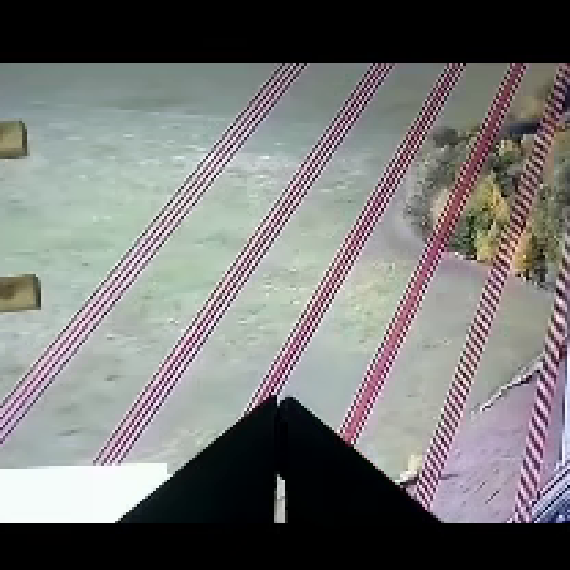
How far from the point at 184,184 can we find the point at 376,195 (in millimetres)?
126

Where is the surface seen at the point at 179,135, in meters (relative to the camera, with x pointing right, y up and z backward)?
(-0.069, 0.098, -0.433)

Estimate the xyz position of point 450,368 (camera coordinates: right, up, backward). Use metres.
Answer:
(0.106, -0.054, -0.424)

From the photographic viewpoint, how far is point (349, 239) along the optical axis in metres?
0.432

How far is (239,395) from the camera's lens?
40.9 centimetres

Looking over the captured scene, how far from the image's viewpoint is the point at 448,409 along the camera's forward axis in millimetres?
419

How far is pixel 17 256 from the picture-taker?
411 millimetres

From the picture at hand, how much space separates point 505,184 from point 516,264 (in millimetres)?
54

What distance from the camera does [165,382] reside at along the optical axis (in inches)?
15.99

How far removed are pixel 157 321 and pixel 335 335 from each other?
0.113 metres

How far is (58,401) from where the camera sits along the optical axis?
398mm

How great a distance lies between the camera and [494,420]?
1.375 ft

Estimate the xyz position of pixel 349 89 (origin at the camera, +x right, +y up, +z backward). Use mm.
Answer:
(43, 133, -451)

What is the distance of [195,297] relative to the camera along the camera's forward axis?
16.40 inches

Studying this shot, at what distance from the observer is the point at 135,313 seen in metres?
0.411

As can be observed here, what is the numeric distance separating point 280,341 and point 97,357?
0.115m

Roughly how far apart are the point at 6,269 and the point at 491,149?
327 mm

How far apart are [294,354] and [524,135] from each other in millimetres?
217
